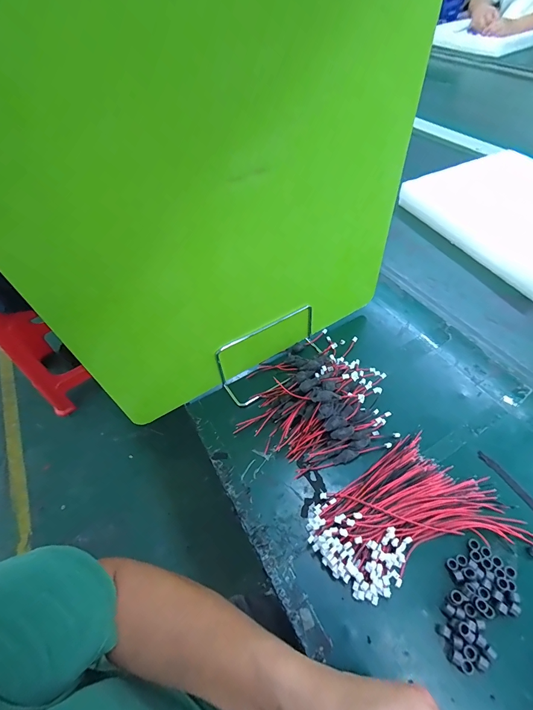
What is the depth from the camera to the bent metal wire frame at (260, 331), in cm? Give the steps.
Opposite edges: (219, 375), (312, 329)
Actual size parallel to the image plane: about 14.4 cm
Apparent size = sqrt((312 - 219)^2 + (375 - 329)^2) = 104 px
Focal length: about 340 px
Depth = focal length * actual size / apparent size = 340 * 14.4 / 104 = 47.1 cm
